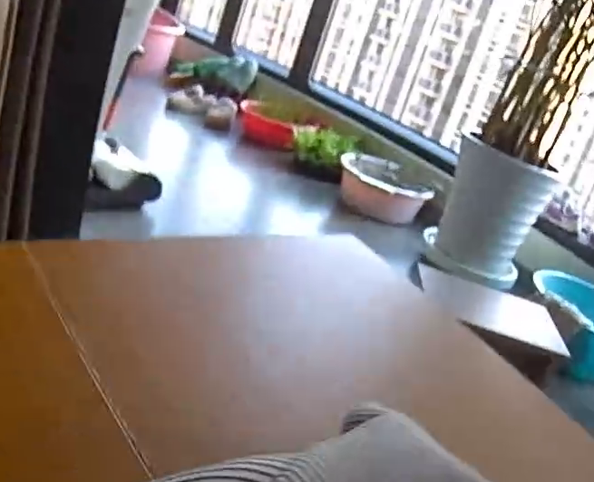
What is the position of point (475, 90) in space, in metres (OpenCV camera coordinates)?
(0.672, -0.600, 2.520)

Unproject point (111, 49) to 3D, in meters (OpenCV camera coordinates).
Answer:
(-0.383, -0.417, 1.366)

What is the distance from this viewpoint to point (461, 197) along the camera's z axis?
195.8 cm

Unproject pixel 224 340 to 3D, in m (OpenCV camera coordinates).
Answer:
(-0.039, 0.052, 0.359)

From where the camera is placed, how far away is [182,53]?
3.705 m

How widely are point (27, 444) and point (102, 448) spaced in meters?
0.031

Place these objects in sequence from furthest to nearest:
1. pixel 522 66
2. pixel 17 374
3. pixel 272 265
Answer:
pixel 522 66 → pixel 272 265 → pixel 17 374

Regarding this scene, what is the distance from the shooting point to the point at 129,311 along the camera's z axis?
35.9 cm

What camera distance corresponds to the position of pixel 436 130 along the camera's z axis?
2.675 m

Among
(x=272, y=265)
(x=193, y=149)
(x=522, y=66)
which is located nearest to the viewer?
(x=272, y=265)

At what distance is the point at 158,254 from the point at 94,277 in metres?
0.056

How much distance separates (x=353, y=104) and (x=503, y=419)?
263.4cm

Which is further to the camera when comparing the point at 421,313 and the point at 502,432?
the point at 421,313

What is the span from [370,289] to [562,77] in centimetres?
163.4

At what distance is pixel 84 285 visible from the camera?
371 mm

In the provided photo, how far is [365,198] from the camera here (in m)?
2.316

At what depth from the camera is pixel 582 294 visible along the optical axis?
1.834m

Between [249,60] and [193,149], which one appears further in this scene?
[249,60]

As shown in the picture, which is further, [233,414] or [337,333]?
[337,333]

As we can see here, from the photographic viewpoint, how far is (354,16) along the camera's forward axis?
9.662 feet

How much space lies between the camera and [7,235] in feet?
3.420

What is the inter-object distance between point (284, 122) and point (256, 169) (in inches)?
11.81

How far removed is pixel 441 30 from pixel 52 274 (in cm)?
250.8
